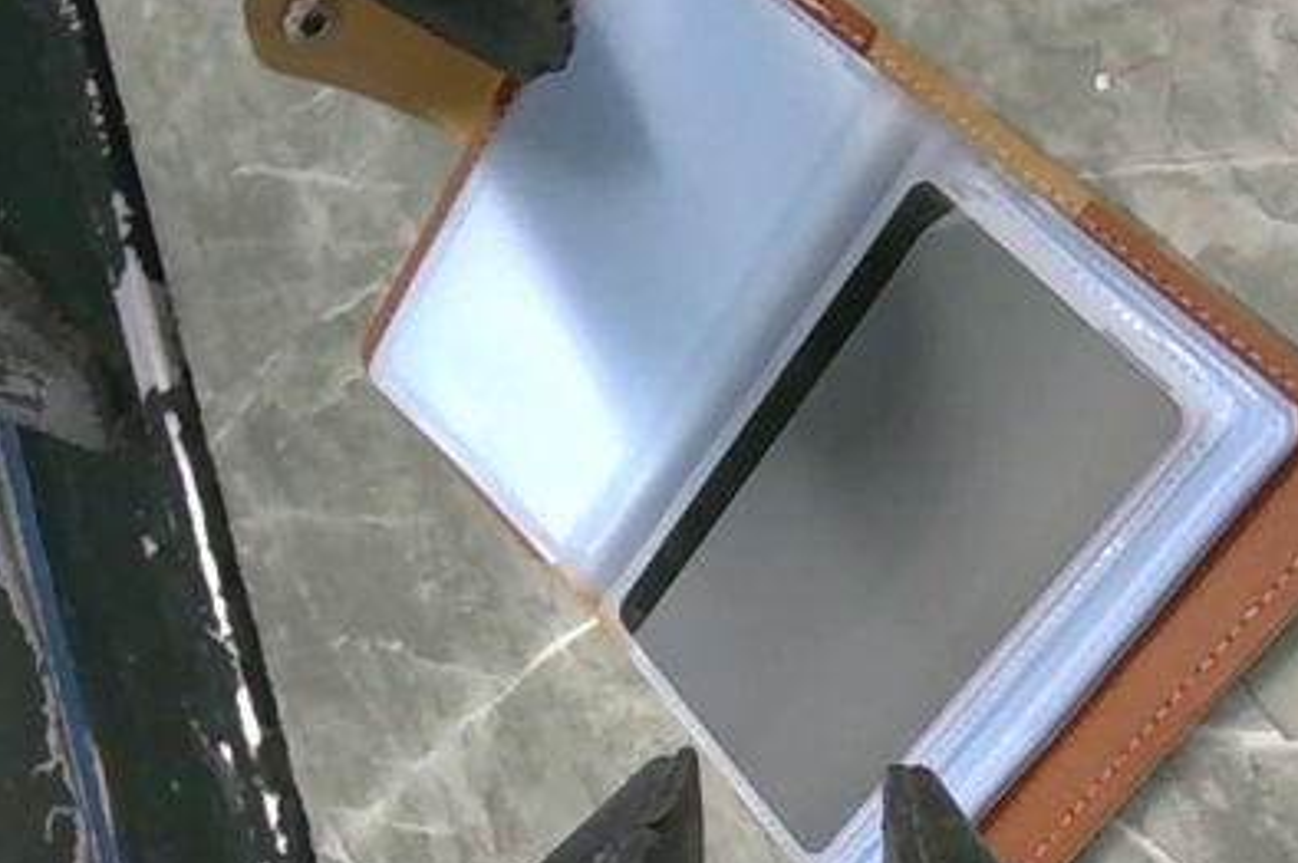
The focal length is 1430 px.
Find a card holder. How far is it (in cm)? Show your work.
Pixel: (943, 489)
Edges: (643, 663), (1036, 155)
Apparent size = √((1036 - 643)² + (663 - 155)²) = 642 px
True size ≈ 9.8 cm
Depth = focal length × true size / apparent size = 1430 × 9.8 / 642 = 21.8 cm
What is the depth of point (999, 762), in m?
0.198
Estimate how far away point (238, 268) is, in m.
0.299
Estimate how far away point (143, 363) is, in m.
0.317
